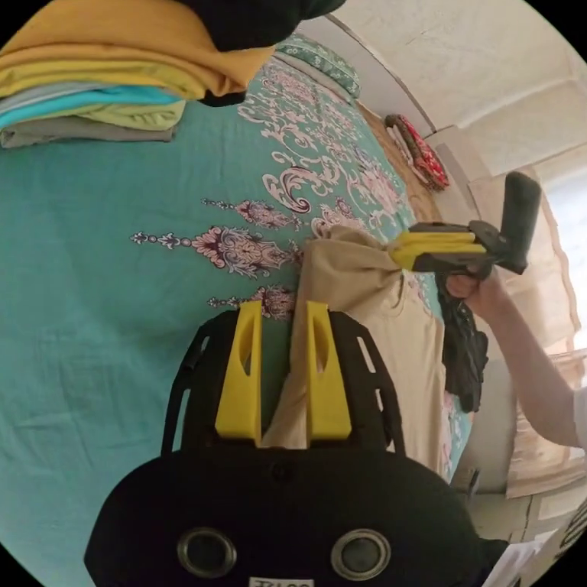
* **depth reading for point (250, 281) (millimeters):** 226
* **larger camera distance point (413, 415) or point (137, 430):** point (413, 415)
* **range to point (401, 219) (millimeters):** 649
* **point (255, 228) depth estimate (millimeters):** 255
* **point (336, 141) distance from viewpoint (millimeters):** 539
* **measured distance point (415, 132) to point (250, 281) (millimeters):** 1950
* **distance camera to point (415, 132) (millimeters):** 1287
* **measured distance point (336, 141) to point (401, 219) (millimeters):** 325
